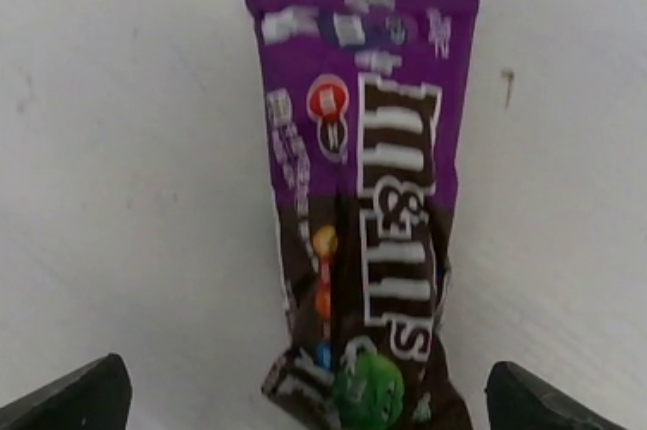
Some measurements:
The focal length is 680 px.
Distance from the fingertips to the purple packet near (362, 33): 87 mm.
